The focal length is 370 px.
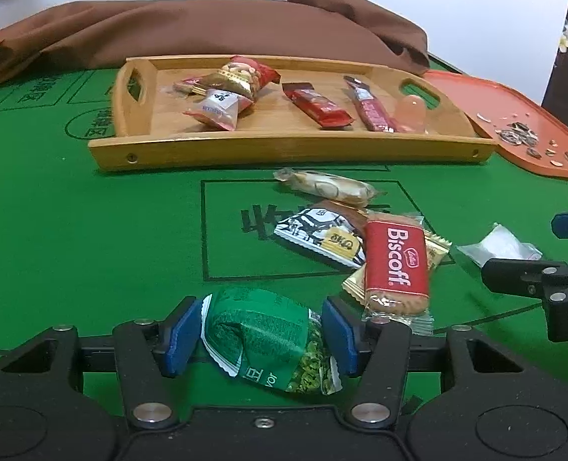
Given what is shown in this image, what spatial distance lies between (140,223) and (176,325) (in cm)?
12.2

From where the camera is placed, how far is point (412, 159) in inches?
12.67

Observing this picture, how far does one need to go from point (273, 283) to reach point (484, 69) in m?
1.335

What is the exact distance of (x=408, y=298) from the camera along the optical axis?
179 mm

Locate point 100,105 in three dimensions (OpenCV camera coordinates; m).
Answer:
(-0.198, -0.135, 0.354)

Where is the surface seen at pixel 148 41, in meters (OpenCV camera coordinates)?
(-0.189, -0.265, 0.450)

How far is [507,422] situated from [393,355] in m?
0.036

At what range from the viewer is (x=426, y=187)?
0.297 meters

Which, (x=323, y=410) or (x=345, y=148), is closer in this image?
(x=323, y=410)

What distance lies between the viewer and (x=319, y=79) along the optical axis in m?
0.456

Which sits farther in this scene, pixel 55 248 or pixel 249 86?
pixel 249 86

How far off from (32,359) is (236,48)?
49.1cm

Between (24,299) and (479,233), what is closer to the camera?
(24,299)

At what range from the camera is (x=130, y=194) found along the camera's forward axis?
0.783 ft

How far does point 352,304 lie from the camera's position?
18.9cm

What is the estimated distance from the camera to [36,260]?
18.0 centimetres

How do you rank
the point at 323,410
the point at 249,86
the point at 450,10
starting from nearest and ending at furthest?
the point at 323,410
the point at 249,86
the point at 450,10

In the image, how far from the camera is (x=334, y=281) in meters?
0.201

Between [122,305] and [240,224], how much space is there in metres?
0.090

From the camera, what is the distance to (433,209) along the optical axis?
272 mm

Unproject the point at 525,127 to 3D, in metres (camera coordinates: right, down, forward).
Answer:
(0.347, -0.142, 0.434)

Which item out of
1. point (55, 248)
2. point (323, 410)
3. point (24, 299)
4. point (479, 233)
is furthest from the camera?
point (479, 233)

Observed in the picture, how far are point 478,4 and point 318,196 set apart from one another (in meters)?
1.194
